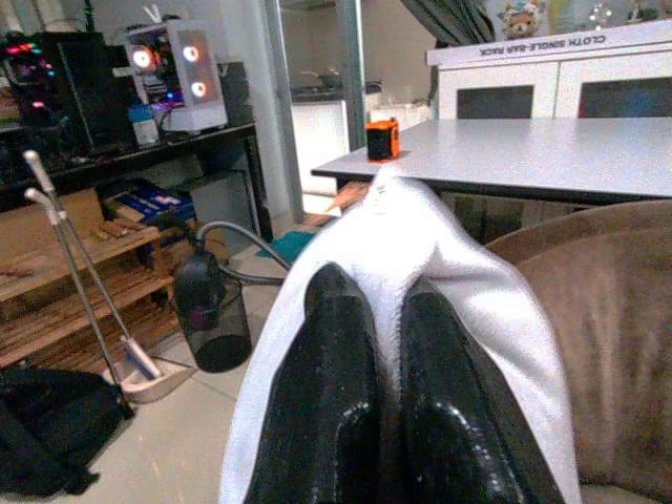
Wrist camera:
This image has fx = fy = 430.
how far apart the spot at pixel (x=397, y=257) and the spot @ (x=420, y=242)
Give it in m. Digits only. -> 0.008
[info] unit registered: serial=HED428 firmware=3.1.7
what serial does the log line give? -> the serial in the log is HED428.
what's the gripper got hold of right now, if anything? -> it's holding a piece of white fabric between its fingers.
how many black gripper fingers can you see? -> two fingers
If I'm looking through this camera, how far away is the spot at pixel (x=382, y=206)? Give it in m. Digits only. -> 0.109
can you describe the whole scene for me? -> it's an indoor room with a tiled floor, a light-topped table on the right and a dark desk with computer cases on the left. a long-handled dustpan and broom, a black mesh bin and a black bag are on the floor near a wooden rack. a brown padded seat or cushion is on the right, and a glass-paned doorway is at the back.
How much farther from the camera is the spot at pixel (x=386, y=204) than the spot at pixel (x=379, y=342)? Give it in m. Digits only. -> 0.033
